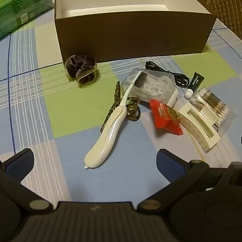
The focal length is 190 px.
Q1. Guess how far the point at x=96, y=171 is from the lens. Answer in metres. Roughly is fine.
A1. 0.27 m

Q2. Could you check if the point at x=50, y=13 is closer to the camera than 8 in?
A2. no

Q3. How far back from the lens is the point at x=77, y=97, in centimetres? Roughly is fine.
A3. 33 cm

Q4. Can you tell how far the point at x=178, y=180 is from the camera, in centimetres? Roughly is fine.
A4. 8 cm

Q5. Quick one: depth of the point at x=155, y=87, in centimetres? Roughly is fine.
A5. 31 cm

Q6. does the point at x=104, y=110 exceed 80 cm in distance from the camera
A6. no

